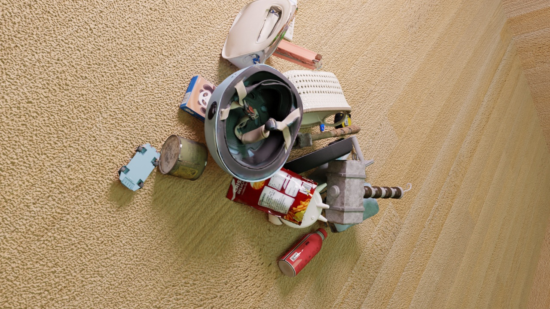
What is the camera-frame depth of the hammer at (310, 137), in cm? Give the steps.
Edge pixels: (294, 142), (360, 127)
Physical size across the view ≈ 20.1 cm
Size in pixels = √((360 − 294)² + (142 − 127)²) = 68 px
Focal length ≈ 390 px
Distance from the camera = focal length × physical size ÷ size in pixels = 390 × 20.1 ÷ 68 = 115.3 cm
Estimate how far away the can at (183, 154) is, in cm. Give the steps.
Edge pixels: (160, 152), (206, 163)
Physical size across the view ≈ 10.5 cm
Size in pixels = √((206 − 160)² + (163 − 152)²) = 47 px
Distance from the camera = focal length × physical size ÷ size in pixels = 390 × 10.5 ÷ 47 = 87.1 cm
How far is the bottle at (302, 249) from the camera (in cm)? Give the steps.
Edge pixels: (282, 272), (324, 229)
Physical size across the view ≈ 17.4 cm
Size in pixels = √((324 − 282)² + (272 − 229)²) = 60 px
Distance from the camera = focal length × physical size ÷ size in pixels = 390 × 17.4 ÷ 60 = 113.1 cm
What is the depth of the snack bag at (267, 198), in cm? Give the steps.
Edge pixels: (233, 178), (308, 205)
Physical size across the view ≈ 20.3 cm
Size in pixels = √((308 − 233)² + (205 − 178)²) = 80 px
Distance from the camera = focal length × physical size ÷ size in pixels = 390 × 20.3 ÷ 80 = 99.0 cm
